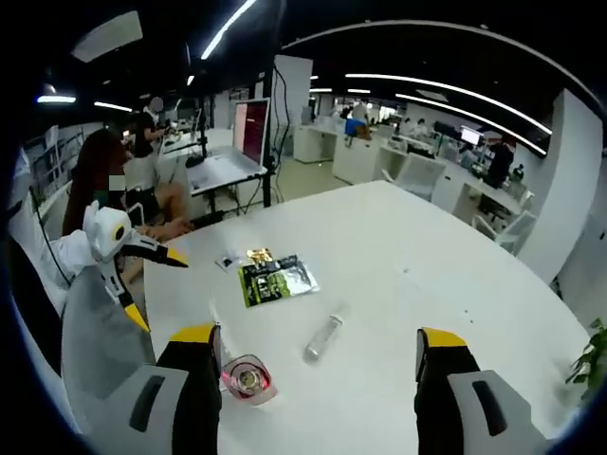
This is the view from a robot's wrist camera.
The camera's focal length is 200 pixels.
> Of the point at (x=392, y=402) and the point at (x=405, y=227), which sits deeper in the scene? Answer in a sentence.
The point at (x=405, y=227) is deeper.
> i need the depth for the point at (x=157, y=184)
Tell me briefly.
1347 millimeters from the camera.
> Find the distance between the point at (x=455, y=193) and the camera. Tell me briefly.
1803 millimeters.
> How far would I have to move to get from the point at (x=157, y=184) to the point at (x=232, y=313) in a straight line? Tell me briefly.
Approximately 1724 millimeters.
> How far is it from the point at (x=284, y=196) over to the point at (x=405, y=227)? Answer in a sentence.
It's about 1952 millimeters.
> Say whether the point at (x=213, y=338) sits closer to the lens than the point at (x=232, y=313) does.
Yes.
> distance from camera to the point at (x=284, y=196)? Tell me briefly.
Close to 2435 millimeters.
